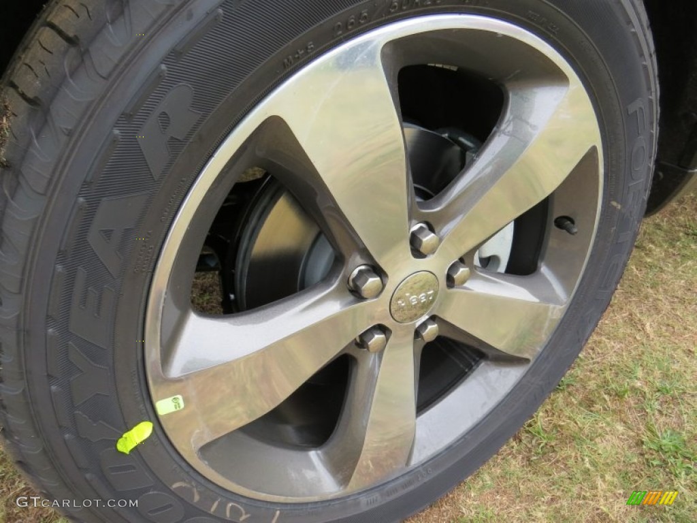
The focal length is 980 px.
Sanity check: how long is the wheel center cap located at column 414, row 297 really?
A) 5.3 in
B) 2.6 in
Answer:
B
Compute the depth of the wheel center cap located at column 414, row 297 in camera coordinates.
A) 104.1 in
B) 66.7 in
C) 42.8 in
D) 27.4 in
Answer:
C
